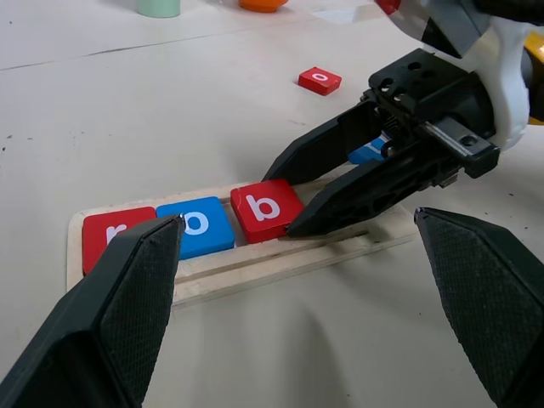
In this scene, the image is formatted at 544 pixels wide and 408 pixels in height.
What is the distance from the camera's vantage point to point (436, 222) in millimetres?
91

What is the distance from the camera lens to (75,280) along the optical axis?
0.128m

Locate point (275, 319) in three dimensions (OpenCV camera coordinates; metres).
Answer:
(0.002, 0.045, 0.134)

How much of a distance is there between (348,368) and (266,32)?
0.385m

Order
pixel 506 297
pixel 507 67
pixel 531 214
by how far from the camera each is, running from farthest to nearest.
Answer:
1. pixel 531 214
2. pixel 507 67
3. pixel 506 297

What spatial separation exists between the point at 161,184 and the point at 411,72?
13.6cm

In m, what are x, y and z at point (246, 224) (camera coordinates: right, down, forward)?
(-0.012, 0.009, 0.154)

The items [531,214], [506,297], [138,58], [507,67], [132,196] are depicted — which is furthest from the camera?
[138,58]

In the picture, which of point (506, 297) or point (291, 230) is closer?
point (506, 297)

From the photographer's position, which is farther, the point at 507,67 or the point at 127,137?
the point at 127,137

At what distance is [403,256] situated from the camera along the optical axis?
0.167m

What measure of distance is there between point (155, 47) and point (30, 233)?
245 millimetres

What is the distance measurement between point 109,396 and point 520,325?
77 mm

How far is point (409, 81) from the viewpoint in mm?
150

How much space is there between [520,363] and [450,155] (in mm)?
97

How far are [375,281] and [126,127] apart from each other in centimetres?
17.7

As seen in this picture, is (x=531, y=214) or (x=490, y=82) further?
(x=531, y=214)

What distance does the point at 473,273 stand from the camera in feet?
0.246

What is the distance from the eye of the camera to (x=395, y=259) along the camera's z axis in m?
0.165

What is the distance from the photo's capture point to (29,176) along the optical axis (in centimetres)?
17.2

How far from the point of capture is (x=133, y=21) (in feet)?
1.212

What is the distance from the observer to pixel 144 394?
7.1 centimetres

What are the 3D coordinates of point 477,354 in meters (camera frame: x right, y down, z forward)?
(0.046, 0.033, 0.074)
